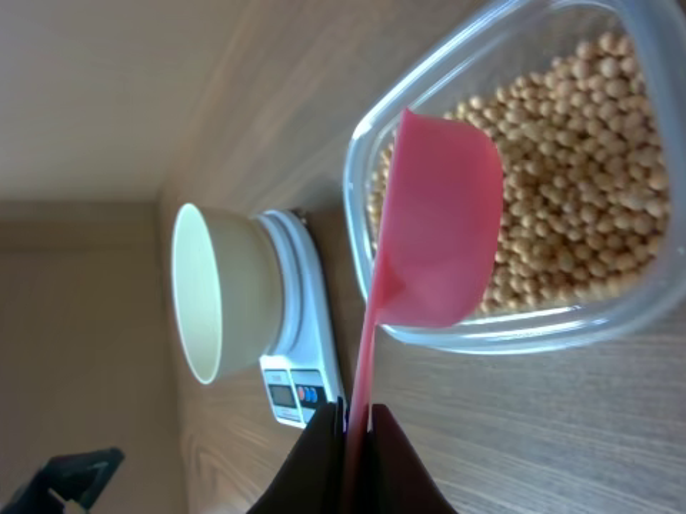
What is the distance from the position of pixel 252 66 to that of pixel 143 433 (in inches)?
35.94

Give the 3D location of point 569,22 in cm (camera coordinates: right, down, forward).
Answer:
(7.5, -7.8, 15.1)

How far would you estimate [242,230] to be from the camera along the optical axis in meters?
0.402

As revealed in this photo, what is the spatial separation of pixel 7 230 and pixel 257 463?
82.0 cm

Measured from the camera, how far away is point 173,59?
0.631 m

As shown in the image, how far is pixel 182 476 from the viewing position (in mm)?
1114

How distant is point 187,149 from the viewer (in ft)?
2.763

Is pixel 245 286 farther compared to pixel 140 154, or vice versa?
pixel 140 154

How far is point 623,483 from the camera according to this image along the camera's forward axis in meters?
0.201

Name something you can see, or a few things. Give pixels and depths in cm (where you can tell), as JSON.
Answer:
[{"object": "pink plastic scoop", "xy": [435, 214]}, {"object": "small round tan beans", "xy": [575, 186], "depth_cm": 17.5}]

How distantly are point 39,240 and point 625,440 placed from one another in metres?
1.192

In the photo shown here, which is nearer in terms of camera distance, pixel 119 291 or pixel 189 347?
pixel 189 347

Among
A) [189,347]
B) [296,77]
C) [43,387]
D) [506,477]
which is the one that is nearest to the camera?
[506,477]

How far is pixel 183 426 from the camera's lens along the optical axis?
1067 millimetres

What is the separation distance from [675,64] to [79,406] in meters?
1.210

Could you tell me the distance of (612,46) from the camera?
156 millimetres

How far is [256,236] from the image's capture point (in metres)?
0.409

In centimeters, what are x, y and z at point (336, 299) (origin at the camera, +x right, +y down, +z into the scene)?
(-0.5, 3.7, 41.2)
